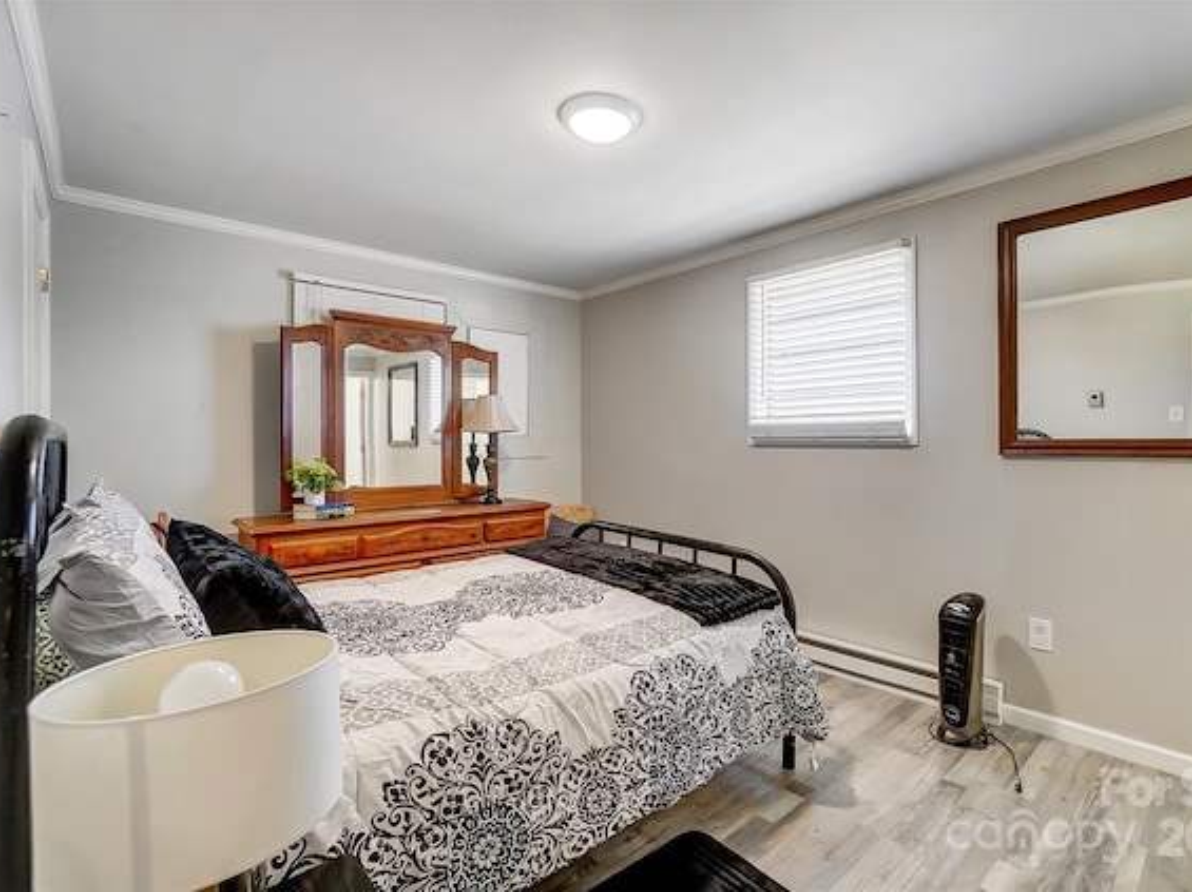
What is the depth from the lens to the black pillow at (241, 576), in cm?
131.2
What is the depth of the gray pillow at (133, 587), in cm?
96.3
